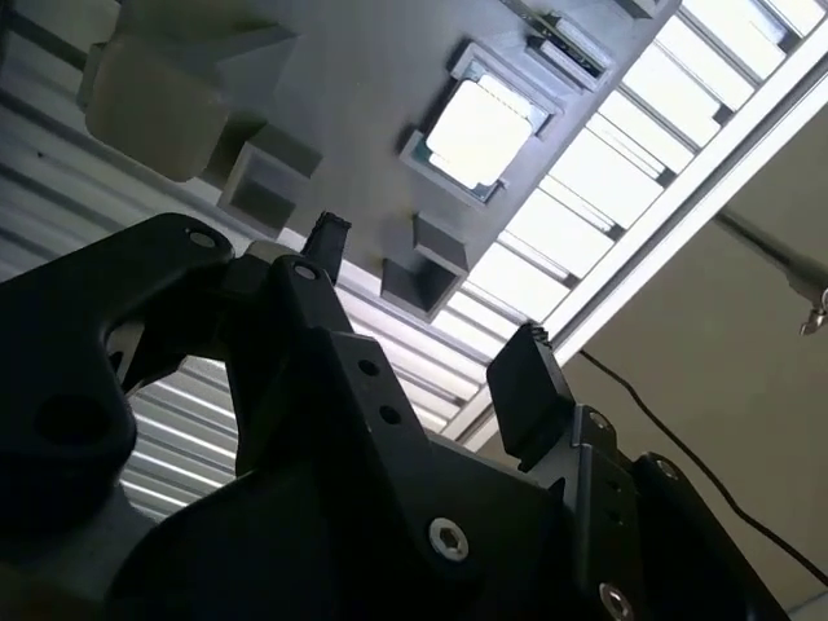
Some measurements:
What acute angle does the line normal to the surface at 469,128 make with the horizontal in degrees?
86°.
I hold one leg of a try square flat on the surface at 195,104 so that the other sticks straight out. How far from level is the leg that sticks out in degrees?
78°.
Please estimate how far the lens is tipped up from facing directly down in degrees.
34°.
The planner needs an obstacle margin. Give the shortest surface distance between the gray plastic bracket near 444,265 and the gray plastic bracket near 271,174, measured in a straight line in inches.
2 inches.
